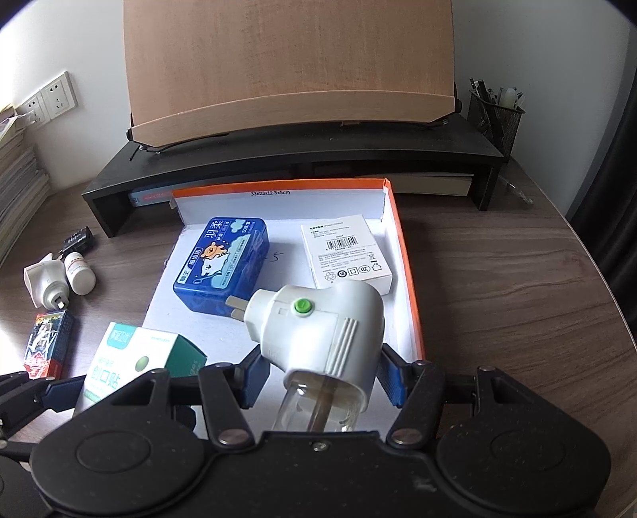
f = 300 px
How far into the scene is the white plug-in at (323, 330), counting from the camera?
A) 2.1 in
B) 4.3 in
B

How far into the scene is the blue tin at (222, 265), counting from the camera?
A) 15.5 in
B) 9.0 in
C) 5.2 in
B

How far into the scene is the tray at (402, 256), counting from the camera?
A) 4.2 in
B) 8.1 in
B

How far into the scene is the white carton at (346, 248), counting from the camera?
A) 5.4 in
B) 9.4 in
B

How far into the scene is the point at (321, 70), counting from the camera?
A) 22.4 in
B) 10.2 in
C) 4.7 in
B

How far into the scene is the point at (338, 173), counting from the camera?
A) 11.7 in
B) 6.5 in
A

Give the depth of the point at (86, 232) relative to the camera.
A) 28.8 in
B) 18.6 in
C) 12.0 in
C

